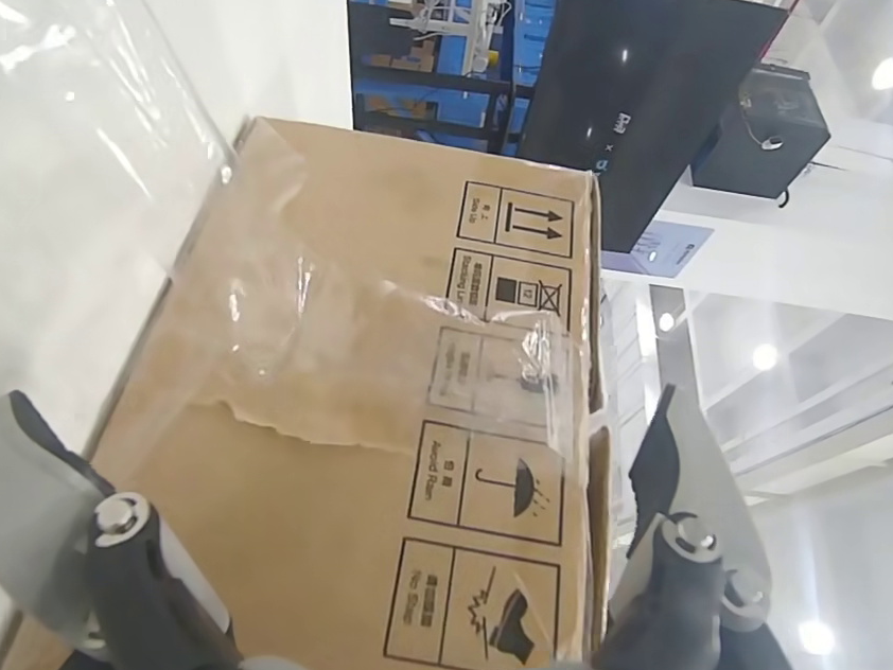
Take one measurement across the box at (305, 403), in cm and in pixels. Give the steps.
True size ≈ 16.7 cm
Edge pixels: (123, 375), (606, 451)
Size in pixels = √((606 − 123)² + (451 − 375)²) = 489 px
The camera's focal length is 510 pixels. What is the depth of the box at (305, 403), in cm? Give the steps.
Depth = focal length × true size ÷ size in pixels = 510 × 16.7 ÷ 489 = 17.4 cm
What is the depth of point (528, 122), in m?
2.31
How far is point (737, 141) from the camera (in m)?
2.95
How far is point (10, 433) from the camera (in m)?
0.08
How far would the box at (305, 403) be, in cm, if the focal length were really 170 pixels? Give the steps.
Depth = focal length × true size ÷ size in pixels = 170 × 16.7 ÷ 489 = 5.8 cm
